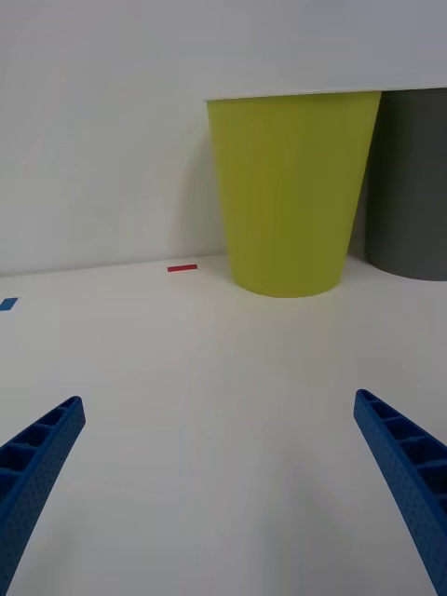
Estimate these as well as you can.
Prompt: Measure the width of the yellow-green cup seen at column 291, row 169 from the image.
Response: 0.167 m.

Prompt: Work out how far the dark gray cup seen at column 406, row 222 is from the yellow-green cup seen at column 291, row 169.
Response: 0.191 m.

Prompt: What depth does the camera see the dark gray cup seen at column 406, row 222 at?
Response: 0.469 m.

